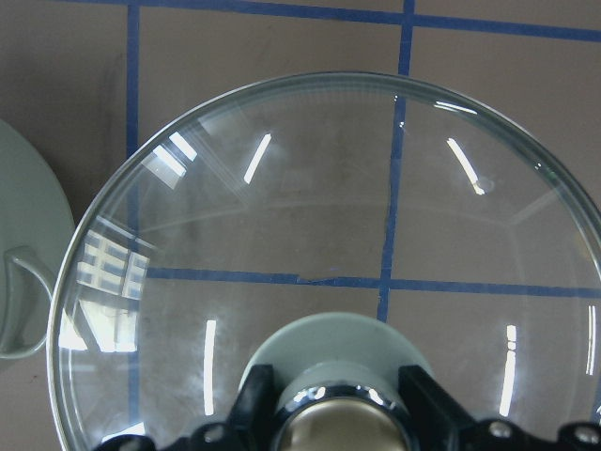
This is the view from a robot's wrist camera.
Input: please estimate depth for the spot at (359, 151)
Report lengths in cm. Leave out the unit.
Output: 32.6
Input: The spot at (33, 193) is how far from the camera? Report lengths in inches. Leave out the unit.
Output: 13.1
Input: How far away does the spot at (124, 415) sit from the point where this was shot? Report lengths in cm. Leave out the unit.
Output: 20.4
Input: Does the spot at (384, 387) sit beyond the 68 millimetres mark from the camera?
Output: Yes
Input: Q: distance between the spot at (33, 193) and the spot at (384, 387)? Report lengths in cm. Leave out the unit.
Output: 31.6
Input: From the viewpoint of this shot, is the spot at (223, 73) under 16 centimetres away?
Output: No
